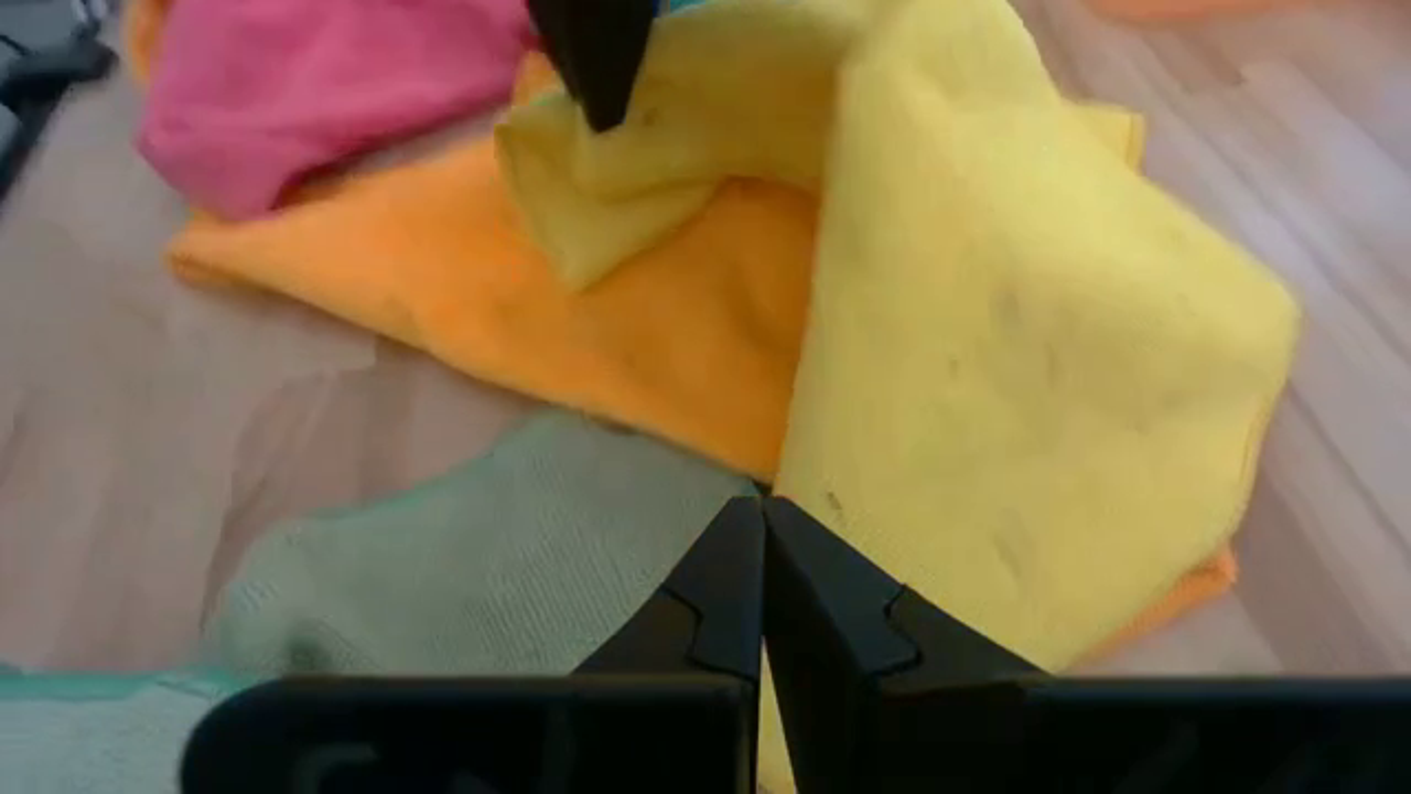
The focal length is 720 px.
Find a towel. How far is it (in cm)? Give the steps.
Location: (472, 576)
Edges: (255, 674), (718, 468)
Apparent size = √((718 − 255)² + (674 − 468)²) = 507 px
True size ≈ 14.1 cm
Distance = focal length × true size ÷ apparent size = 720 × 14.1 ÷ 507 = 20.0 cm
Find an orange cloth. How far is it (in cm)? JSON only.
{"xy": [664, 351], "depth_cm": 23.8}
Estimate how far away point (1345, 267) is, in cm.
24.6
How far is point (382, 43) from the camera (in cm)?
34.6
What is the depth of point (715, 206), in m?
0.264
